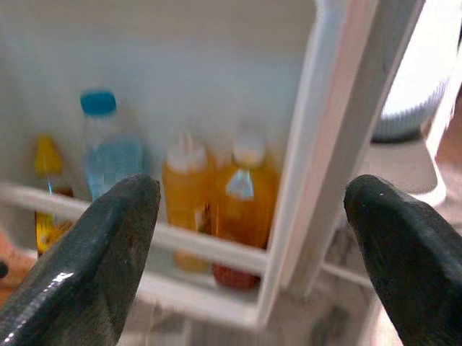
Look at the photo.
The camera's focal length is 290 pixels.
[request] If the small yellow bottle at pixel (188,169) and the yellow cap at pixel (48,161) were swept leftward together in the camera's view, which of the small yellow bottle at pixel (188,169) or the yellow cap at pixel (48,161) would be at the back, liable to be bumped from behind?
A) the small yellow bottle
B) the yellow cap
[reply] A) the small yellow bottle
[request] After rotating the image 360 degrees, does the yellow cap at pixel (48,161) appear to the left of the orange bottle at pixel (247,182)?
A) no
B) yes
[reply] B) yes
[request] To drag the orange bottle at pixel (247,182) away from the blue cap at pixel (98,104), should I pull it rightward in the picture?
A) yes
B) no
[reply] A) yes
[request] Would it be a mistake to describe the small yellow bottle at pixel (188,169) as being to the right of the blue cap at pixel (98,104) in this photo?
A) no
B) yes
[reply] A) no
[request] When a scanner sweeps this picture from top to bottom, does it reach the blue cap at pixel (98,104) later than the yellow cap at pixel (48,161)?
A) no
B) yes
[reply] A) no
